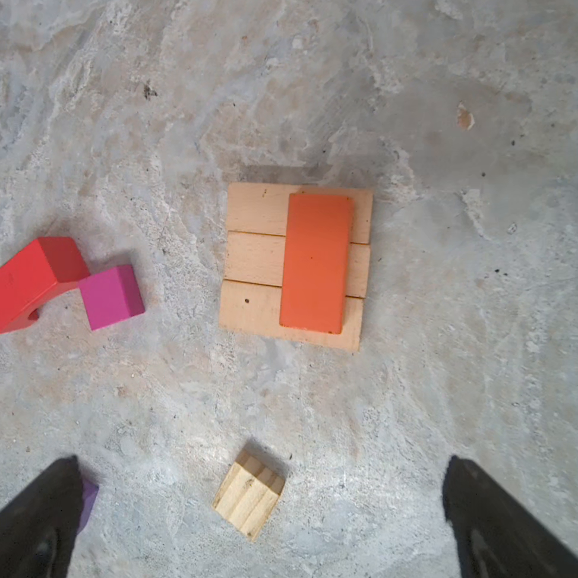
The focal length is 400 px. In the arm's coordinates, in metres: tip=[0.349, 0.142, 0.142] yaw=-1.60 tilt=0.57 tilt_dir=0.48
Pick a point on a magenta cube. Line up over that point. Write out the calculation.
Magenta cube: at (111, 296)
Spot straight below the gripper: (327, 358)
Offset right in the image ≈ -0.123 m
Offset up in the image ≈ 0.031 m
Image right, in the arm's axes = (cos(yaw), sin(yaw)) = (cos(-1.60), sin(-1.60)) = (-0.029, -1.000)
Image up, in the arm's axes = (-sin(yaw), cos(yaw)) = (1.000, -0.029)
Move = offset right × image right + offset up × image up = -0.123 × (-0.029, -1.000) + 0.031 × (1.000, -0.029) = (0.035, 0.122) m
New position = tip + move = (0.349, 0.142) + (0.035, 0.122) = (0.384, 0.264) m
Length of the move = √(0.035² + 0.122²) = 0.127 m
Lined up before moving (within 0.02 m)? 0.127 ≥ 0.02, so no
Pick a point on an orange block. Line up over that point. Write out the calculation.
Orange block: at (316, 263)
Spot straight below the gripper: (327, 358)
Offset right in the image ≈ 0.000 m
Offset up in the image ≈ 0.048 m
Image right, in the arm's axes = (cos(yaw), sin(yaw)) = (cos(-1.60), sin(-1.60)) = (-0.029, -1.000)
Image up, in the arm's axes = (-sin(yaw), cos(yaw)) = (1.000, -0.029)
Move = offset right × image right + offset up × image up = 0.000 × (-0.029, -1.000) + 0.048 × (1.000, -0.029) = (0.048, -0.001) m
New position = tip + move = (0.349, 0.142) + (0.048, -0.001) = (0.397, 0.141) m
Length of the move = √(0.048² + (-0.001)²) = 0.048 m
Lined up before moving (within 0.02 m)? 0.048 ≥ 0.02, so no
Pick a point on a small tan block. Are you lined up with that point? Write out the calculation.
Small tan block: at (246, 493)
Spot straight below the gripper: (327, 358)
Offset right in the image ≈ -0.042 m
Offset up in the image ≈ -0.066 m
Image right, in the arm's axes = (cos(yaw), sin(yaw)) = (cos(-1.60), sin(-1.60)) = (-0.029, -1.000)
Image up, in the arm's axes = (-sin(yaw), cos(yaw)) = (1.000, -0.029)
Move = offset right × image right + offset up × image up = -0.042 × (-0.029, -1.000) + (-0.066) × (1.000, -0.029) = (-0.065, 0.044) m
New position = tip + move = (0.349, 0.142) + (-0.065, 0.044) = (0.284, 0.186) m
Length of the move = √((-0.065)² + 0.044²) = 0.078 m
Lined up (within 0.02 m)? 0.078 ≥ 0.02, so no
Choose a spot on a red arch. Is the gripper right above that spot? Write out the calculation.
Red arch: at (25, 284)
Spot straight below the gripper: (327, 358)
Offset right in the image ≈ -0.170 m
Offset up in the image ≈ 0.038 m
Image right, in the arm's axes = (cos(yaw), sin(yaw)) = (cos(-1.60), sin(-1.60)) = (-0.029, -1.000)
Image up, in the arm's axes = (-sin(yaw), cos(yaw)) = (1.000, -0.029)
Move = offset right × image right + offset up × image up = -0.170 × (-0.029, -1.000) + 0.038 × (1.000, -0.029) = (0.043, 0.169) m
New position = tip + move = (0.349, 0.142) + (0.043, 0.169) = (0.392, 0.311) m
Length of the move = √(0.043² + 0.169²) = 0.174 m
Lined up (within 0.02 m)? 0.174 ≥ 0.02, so no
